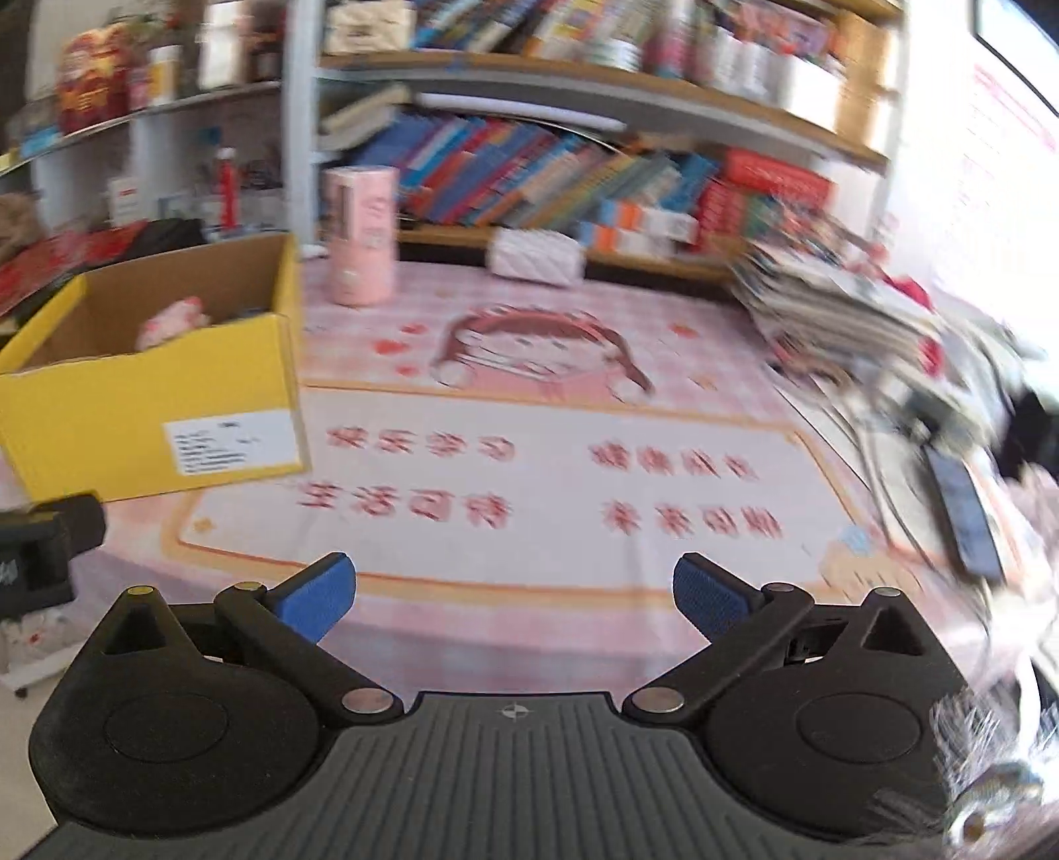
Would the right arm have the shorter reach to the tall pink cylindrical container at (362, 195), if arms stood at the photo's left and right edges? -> No
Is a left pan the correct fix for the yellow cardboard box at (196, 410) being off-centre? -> Yes
